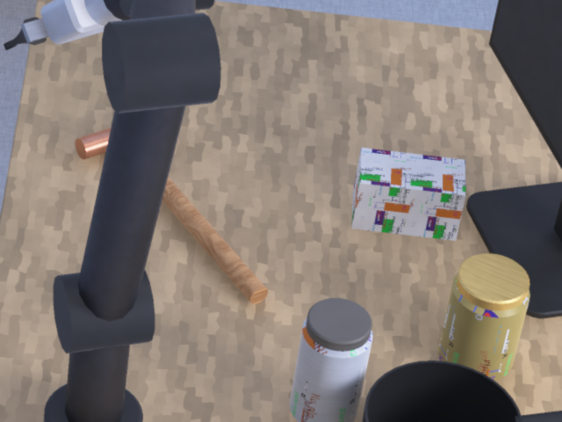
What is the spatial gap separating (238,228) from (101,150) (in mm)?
201

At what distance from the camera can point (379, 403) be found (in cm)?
258.1

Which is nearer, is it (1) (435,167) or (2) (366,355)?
(2) (366,355)

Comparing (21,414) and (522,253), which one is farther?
(522,253)

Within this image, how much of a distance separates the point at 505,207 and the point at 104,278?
0.73 meters

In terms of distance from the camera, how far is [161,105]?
2.11 meters

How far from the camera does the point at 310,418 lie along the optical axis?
2.60m

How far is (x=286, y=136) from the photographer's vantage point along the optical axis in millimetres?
2987

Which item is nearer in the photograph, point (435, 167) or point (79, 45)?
point (435, 167)

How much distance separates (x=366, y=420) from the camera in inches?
98.62

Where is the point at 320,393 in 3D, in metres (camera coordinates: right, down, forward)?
(0.043, 0.196, 2.570)

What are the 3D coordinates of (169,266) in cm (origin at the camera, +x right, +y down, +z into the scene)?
(-13.0, 6.5, 278.5)

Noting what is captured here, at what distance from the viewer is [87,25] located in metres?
2.51

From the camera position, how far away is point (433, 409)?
2.63 meters

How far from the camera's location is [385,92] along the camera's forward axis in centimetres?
307.7

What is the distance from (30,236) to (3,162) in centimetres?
108.5

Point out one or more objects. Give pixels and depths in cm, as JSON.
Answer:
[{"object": "jar", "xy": [485, 315], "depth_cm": 262.6}]

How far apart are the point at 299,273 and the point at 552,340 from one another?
305 mm
